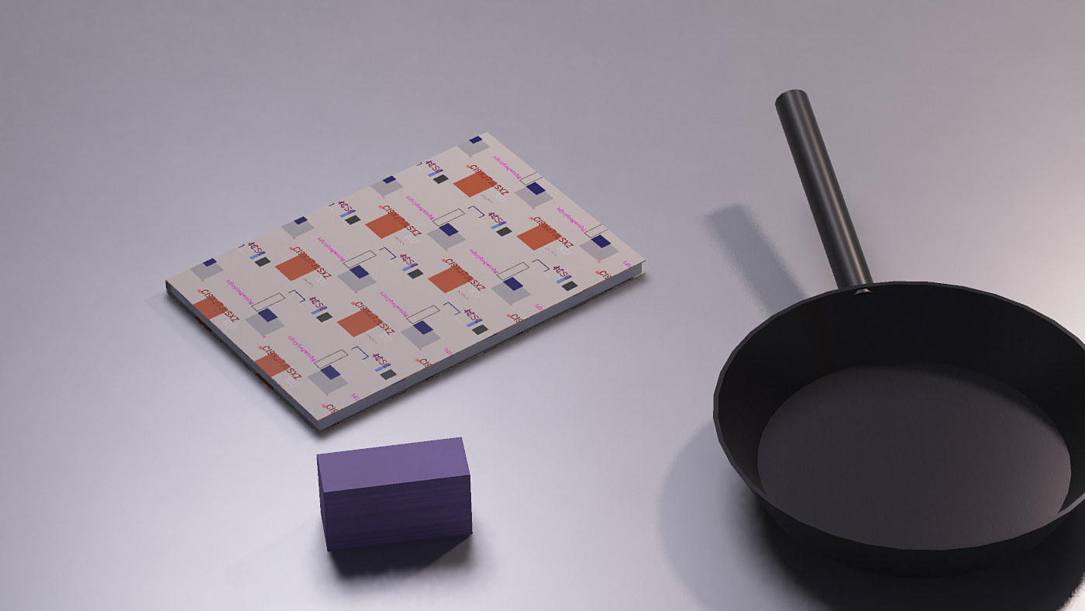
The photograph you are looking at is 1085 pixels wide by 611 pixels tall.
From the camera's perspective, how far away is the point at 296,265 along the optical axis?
2434 millimetres

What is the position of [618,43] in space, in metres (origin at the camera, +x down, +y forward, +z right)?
(-0.179, 2.632, 0.052)

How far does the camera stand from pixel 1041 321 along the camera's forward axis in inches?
91.71

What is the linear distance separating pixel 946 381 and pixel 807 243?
16.1cm

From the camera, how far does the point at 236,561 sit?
224.2cm

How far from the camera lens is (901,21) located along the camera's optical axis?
264.6 centimetres

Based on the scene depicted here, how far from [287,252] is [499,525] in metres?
0.280

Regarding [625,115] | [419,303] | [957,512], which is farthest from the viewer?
[625,115]

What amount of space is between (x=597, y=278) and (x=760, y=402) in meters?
0.157

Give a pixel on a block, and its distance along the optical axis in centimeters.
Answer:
(394, 494), 222.6 centimeters

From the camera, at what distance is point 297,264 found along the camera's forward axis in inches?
95.87

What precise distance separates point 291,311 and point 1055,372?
0.472 meters

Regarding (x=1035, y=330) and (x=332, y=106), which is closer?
(x=1035, y=330)

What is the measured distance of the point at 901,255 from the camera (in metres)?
2.449

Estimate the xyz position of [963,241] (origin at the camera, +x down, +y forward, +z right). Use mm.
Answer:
(-41, 2459, 269)

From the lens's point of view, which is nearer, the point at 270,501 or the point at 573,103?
the point at 270,501

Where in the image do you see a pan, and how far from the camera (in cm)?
(902, 409), 232.9 cm

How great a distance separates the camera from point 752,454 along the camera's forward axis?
2.292m

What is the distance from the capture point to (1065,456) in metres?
2.294
